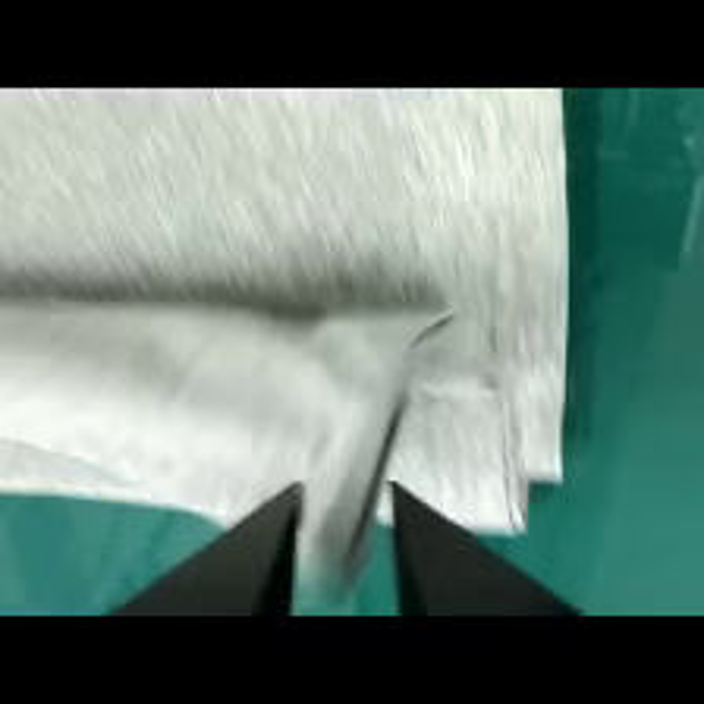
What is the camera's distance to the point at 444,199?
18.9cm

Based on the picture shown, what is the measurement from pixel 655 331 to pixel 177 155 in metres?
0.147

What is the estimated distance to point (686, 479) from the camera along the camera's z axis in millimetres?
231

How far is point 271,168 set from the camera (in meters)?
0.199

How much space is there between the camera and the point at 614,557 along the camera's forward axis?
25.3 centimetres

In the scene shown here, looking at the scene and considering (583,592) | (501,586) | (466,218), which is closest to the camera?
(501,586)

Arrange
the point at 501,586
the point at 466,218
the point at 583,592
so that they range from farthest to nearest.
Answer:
the point at 583,592 > the point at 466,218 > the point at 501,586

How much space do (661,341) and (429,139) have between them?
92mm

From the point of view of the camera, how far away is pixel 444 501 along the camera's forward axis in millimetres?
236

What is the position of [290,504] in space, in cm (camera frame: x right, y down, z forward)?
(-0.3, 2.4, 15.1)

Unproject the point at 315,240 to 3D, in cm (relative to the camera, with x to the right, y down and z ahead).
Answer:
(0.3, -4.3, 20.4)

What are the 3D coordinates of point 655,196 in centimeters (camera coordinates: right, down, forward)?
(9.1, -5.1, 18.9)

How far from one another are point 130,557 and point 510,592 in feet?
0.774

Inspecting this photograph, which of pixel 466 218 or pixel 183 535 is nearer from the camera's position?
pixel 466 218

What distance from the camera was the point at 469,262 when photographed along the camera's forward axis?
0.636 ft

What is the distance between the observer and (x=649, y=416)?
0.224 m

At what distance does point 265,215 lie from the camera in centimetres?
20.6

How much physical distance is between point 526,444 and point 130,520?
0.164m

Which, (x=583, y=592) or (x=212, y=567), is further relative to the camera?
(x=583, y=592)

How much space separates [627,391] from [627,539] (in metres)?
0.058

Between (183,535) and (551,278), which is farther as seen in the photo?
(183,535)

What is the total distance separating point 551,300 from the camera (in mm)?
194

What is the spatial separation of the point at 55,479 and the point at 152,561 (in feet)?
0.188
